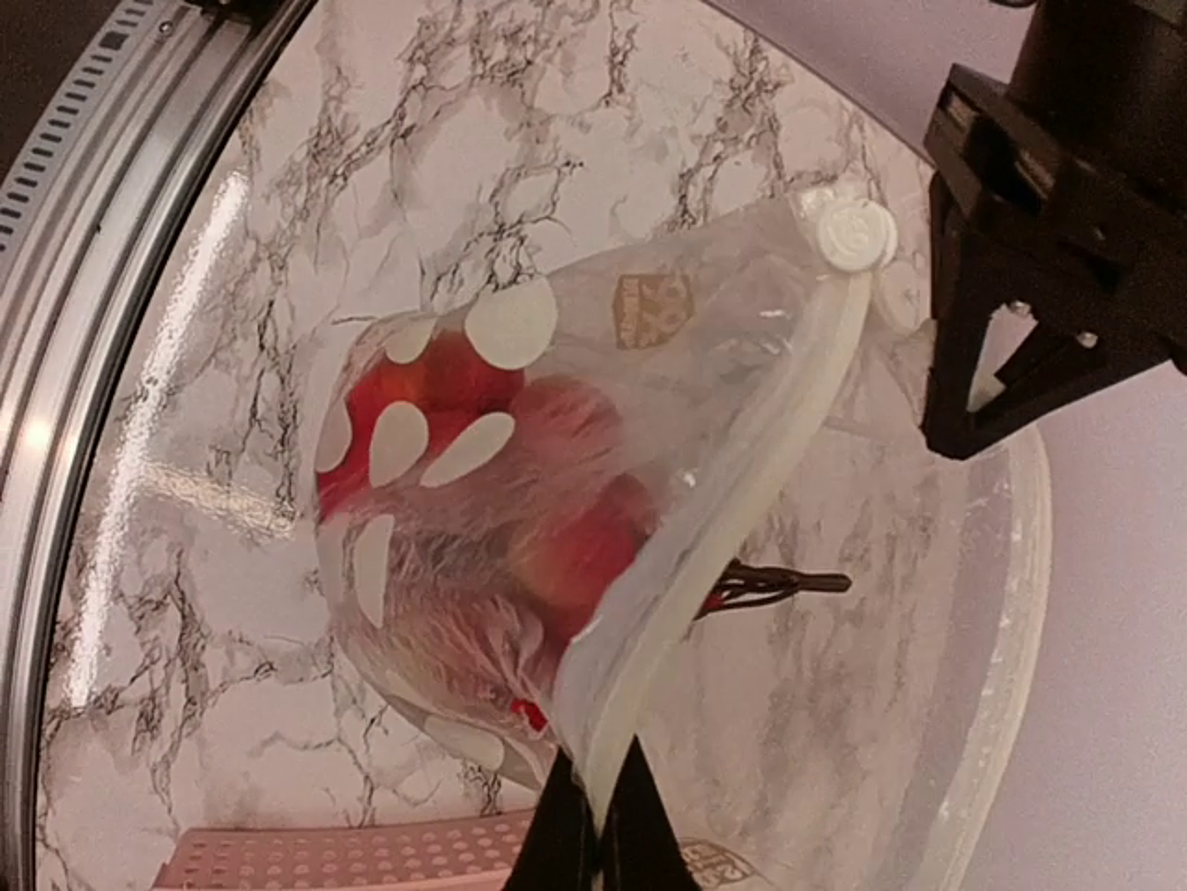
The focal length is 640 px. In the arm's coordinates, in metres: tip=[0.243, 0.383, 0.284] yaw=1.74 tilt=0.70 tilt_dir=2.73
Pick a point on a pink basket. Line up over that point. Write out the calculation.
Pink basket: pixel (455, 854)
Going straight down, the gripper lands at: (376, 586)
Offset right in the picture: about 0.028 m
Offset up in the picture: about -0.148 m
Picture right, in the arm's axes = (cos(yaw), sin(yaw)) = (cos(1.74), sin(1.74)) = (-0.168, 0.986)
Picture up, in the arm's axes = (-sin(yaw), cos(yaw)) = (-0.986, -0.168)
Move = offset right * picture right + offset up * picture up = 0.028 * (-0.168, 0.986) + (-0.148) * (-0.986, -0.168) = (0.141, 0.052) m
Target = tip + move = (0.243, 0.383) + (0.141, 0.052) = (0.384, 0.435) m
Length of the move = sqrt(0.141^2 + 0.052^2) = 0.150 m
Lined up already (within 0.02 m)? 0.150 >= 0.02, so no
